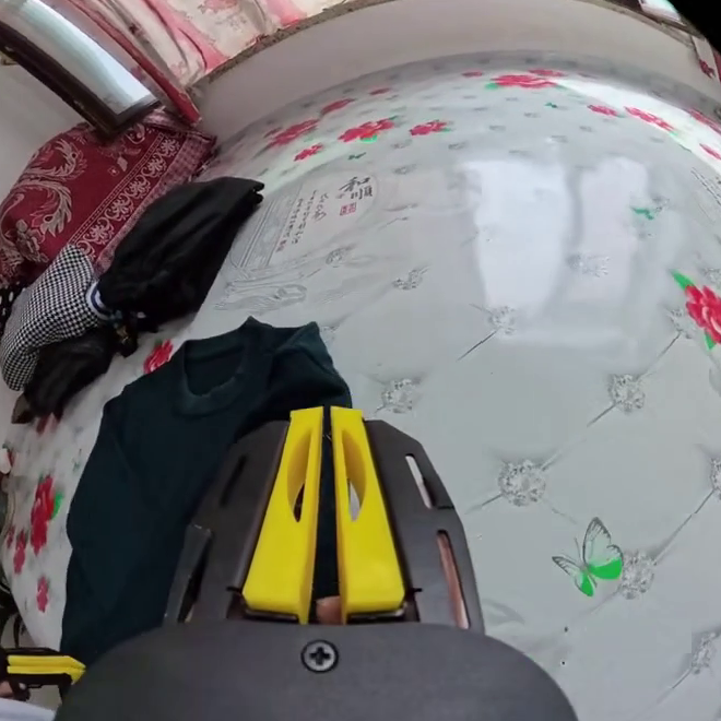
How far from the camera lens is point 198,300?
55.0cm

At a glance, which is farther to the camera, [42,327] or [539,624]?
[42,327]

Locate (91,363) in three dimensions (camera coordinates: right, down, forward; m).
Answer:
(-0.668, -0.026, 0.582)

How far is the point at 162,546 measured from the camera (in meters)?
0.276

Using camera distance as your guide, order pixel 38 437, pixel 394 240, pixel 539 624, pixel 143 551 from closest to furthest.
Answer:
pixel 539 624 → pixel 143 551 → pixel 394 240 → pixel 38 437

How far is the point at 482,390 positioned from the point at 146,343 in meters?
0.658

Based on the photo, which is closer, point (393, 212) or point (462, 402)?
point (462, 402)

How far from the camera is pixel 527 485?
221 millimetres

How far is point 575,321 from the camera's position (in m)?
0.285

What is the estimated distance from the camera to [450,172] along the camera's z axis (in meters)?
0.505

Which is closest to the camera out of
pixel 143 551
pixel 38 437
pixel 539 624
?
pixel 539 624

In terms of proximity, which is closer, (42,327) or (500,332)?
(500,332)

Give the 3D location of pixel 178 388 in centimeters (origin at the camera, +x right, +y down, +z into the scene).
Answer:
(-28.2, 3.5, 42.2)

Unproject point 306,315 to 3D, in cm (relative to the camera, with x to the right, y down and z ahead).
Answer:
(-7.3, -6.3, 41.8)

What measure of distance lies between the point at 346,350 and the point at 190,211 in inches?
20.37

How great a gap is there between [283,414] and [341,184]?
533mm

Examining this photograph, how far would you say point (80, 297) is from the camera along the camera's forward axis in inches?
21.15

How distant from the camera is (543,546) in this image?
19.0cm

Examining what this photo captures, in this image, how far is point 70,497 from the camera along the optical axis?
41.7cm

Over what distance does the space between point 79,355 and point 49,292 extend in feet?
0.624

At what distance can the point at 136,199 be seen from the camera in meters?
1.077

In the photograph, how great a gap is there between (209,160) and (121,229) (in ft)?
2.194

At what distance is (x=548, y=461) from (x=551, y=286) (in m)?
0.196
